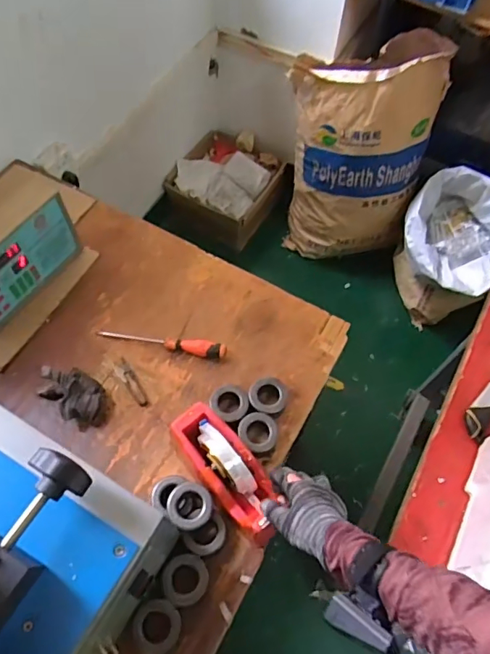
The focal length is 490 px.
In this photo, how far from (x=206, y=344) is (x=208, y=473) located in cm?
22.3

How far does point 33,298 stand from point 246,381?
1.326 ft

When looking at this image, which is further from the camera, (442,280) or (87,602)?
(442,280)

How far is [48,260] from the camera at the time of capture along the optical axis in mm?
860

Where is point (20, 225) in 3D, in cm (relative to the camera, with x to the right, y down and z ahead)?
(-35.0, -15.8, 76.9)

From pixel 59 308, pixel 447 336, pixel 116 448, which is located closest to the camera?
pixel 116 448

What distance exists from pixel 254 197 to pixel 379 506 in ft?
3.295

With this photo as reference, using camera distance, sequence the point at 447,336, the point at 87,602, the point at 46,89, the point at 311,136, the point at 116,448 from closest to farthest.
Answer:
the point at 87,602, the point at 116,448, the point at 46,89, the point at 311,136, the point at 447,336

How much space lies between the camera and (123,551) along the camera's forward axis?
52.3 cm

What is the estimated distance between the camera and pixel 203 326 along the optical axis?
2.837 ft

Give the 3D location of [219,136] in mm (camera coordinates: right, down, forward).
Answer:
(-89, -680, 1759)

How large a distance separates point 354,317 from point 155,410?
97.5cm

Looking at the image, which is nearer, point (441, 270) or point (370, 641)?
point (370, 641)

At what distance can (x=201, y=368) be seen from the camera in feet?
2.699

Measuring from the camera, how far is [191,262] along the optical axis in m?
0.923

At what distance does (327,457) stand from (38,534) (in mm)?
1018

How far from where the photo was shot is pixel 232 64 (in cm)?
155.1

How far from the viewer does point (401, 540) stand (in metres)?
0.680

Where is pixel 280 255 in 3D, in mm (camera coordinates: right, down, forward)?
(122, -247, 1703)

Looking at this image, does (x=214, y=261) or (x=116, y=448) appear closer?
(x=116, y=448)

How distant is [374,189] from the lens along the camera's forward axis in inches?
55.14

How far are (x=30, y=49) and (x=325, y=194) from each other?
0.835 m

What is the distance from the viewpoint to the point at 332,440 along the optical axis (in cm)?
143.0
